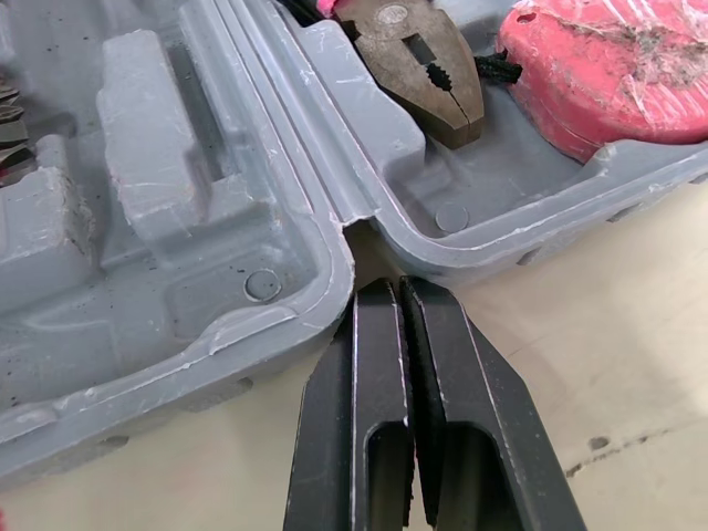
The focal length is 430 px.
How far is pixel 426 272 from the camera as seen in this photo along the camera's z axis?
8.8cm

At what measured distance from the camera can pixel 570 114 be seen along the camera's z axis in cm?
10.3

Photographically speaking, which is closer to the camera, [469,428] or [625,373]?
[469,428]

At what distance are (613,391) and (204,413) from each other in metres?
0.08

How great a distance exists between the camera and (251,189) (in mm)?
99

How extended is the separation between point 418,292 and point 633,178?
54 millimetres

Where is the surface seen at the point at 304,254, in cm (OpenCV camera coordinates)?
(-1.1, -0.2, 8.8)

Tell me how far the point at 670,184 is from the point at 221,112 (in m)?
0.10

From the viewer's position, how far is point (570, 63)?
0.347ft

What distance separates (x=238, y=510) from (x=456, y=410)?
0.160 ft

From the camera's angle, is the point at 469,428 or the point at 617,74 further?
the point at 617,74

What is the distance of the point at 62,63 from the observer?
0.13 metres

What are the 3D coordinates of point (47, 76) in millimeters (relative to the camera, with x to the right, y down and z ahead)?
(-88, -54, 121)

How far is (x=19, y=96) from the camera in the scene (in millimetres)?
113

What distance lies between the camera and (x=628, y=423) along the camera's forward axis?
0.09 meters

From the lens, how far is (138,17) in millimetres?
135

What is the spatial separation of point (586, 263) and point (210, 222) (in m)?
0.09

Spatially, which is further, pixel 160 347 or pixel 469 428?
pixel 160 347

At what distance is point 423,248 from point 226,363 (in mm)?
42

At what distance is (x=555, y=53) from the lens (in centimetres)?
10.8

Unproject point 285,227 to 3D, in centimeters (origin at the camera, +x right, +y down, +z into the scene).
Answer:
(-1.5, -0.8, 9.3)
